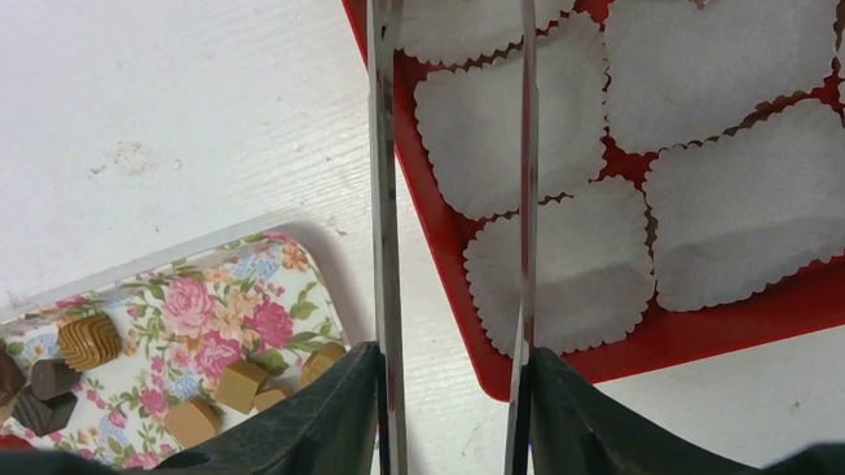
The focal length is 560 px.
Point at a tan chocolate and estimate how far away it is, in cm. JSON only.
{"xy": [88, 335], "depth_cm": 30.1}
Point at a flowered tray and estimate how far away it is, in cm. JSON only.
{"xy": [232, 304], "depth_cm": 30.0}
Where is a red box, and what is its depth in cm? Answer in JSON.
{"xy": [843, 291], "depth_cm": 21.9}
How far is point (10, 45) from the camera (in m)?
0.280
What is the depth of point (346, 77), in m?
0.259
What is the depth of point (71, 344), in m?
0.302
